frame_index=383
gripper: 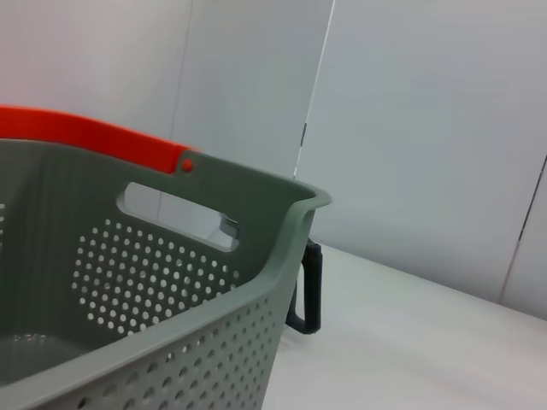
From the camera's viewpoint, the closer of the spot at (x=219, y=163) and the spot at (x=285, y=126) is the spot at (x=219, y=163).
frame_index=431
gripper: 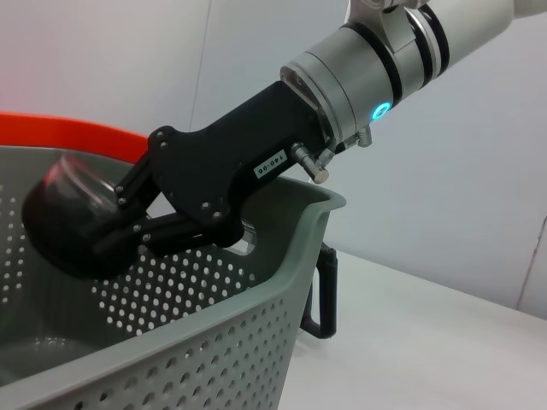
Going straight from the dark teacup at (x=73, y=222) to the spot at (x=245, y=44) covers 55.9 cm.
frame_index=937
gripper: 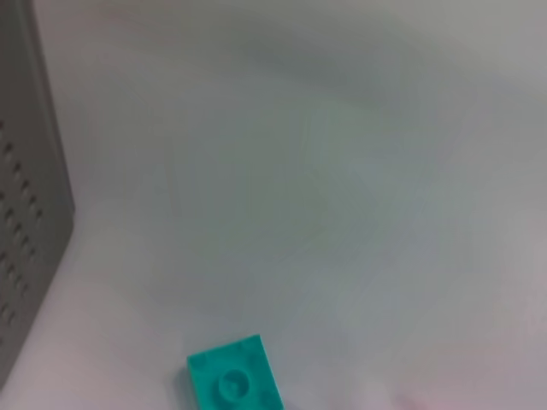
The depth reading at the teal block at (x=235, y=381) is 21.2 cm.
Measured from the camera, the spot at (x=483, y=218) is 28.2 cm away.
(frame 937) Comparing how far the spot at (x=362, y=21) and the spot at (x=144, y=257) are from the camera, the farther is the spot at (x=362, y=21).
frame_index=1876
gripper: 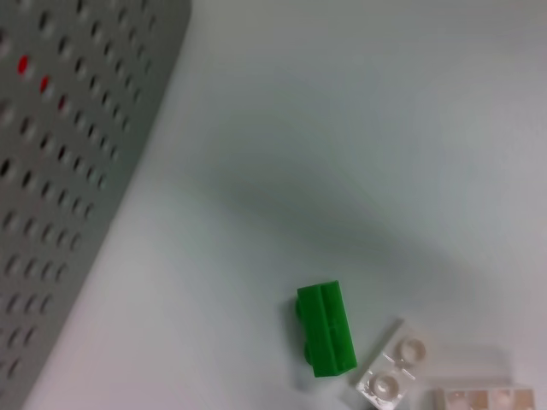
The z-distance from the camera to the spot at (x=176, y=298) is 19.8 cm.
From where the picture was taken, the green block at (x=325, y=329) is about 17.9 cm away.
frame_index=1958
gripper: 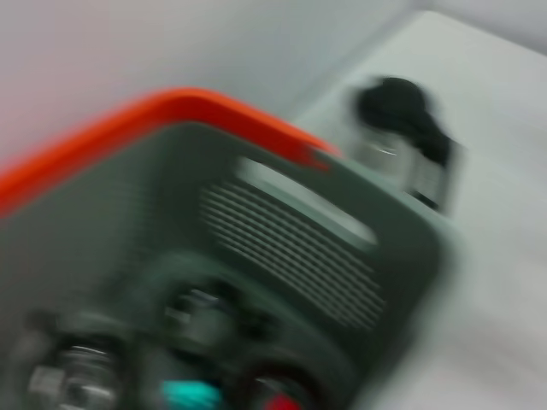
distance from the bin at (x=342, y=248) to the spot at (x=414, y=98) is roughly 18.9 cm
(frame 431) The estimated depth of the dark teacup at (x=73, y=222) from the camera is 30.0 cm.
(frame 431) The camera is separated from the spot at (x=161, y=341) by 17.3 cm.
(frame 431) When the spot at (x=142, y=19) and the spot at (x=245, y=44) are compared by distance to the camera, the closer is the spot at (x=142, y=19).
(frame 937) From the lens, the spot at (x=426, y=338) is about 24.5 cm away.
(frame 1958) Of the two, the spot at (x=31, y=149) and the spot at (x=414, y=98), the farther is the spot at (x=414, y=98).
